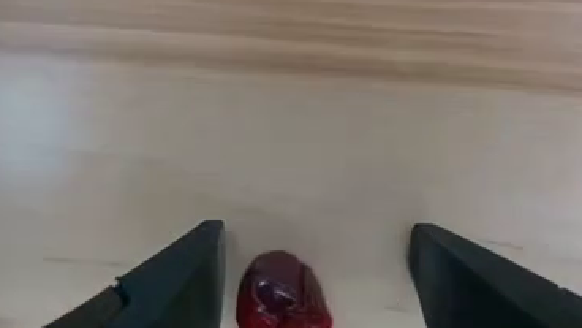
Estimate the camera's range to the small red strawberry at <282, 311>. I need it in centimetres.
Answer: 10.4 centimetres
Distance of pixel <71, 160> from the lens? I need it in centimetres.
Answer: 11.0 centimetres
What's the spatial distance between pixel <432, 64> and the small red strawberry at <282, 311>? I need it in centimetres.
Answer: 5.8 centimetres
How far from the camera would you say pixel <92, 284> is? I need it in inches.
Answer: 4.7 inches
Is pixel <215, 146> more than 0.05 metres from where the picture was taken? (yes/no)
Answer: Yes
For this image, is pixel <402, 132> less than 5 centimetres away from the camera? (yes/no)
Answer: No
